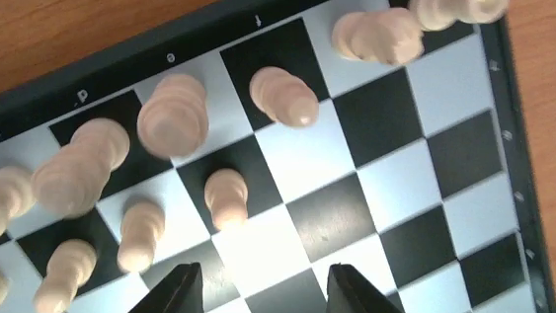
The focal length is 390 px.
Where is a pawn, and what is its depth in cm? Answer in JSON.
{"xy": [73, 260], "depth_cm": 13.3}
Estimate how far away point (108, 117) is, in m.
0.131
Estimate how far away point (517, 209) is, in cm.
17.5
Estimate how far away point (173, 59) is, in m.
0.130
